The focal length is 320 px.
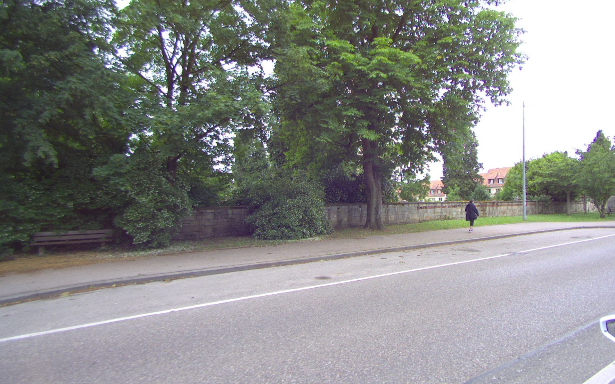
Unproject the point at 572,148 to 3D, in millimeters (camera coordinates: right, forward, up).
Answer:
(21512, 25808, 3656)

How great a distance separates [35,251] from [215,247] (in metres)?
5.09

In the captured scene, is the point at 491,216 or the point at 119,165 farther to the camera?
the point at 491,216

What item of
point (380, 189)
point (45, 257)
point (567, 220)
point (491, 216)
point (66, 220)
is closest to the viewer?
point (45, 257)

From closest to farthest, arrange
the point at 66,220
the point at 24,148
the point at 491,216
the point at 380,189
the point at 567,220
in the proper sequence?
the point at 24,148
the point at 66,220
the point at 380,189
the point at 567,220
the point at 491,216

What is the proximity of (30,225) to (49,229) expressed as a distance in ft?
5.66

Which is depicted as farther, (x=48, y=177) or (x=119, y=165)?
(x=48, y=177)

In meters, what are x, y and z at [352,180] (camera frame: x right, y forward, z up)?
(2.46, 18.36, 0.80)

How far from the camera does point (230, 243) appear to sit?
11.0 metres

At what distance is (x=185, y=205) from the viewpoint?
1074 centimetres

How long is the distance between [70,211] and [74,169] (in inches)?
52.9

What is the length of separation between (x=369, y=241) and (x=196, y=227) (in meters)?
7.32

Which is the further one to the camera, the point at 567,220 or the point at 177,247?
the point at 567,220

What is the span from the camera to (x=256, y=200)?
45.0 ft

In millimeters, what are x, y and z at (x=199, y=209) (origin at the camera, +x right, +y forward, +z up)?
(-4770, 13583, -628)

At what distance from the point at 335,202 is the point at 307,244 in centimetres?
670

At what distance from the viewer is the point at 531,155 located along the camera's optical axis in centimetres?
3655

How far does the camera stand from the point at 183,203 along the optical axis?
34.8 feet

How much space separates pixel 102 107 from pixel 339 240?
8.44 m

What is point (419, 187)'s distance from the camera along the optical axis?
6234cm

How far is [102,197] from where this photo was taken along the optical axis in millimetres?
10060

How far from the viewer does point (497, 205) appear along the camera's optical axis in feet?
88.4

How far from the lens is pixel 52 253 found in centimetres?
922
